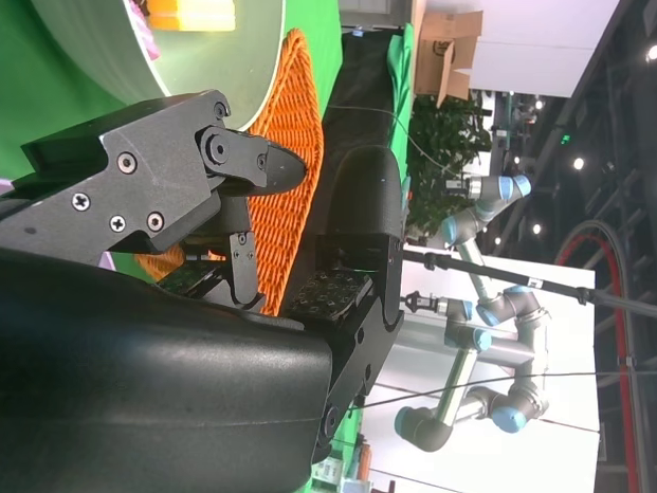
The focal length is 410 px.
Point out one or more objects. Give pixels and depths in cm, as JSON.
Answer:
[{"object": "bowl", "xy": [205, 49], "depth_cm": 34.3}, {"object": "basket", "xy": [296, 96], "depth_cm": 45.8}]

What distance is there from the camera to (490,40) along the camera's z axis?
2339mm

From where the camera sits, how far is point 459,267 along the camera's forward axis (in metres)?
0.937

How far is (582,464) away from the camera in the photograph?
5.234 feet

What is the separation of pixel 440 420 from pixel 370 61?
115.7 centimetres

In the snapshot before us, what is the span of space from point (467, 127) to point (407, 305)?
10.697 ft

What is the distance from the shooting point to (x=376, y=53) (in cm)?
122.2

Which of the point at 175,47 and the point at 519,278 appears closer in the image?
the point at 175,47

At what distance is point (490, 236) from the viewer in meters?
5.114

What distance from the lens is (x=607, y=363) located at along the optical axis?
3.646m

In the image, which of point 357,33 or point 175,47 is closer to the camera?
point 175,47

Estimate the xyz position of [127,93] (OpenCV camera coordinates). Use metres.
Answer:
(-0.107, -0.082, 0.221)

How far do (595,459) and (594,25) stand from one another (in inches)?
84.88

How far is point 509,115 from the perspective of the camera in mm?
5020

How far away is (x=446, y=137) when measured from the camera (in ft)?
13.297

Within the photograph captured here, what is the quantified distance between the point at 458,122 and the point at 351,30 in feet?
10.245

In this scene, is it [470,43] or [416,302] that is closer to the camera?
[416,302]

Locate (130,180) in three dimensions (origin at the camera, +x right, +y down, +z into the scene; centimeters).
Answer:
(-4.6, -1.5, 9.7)
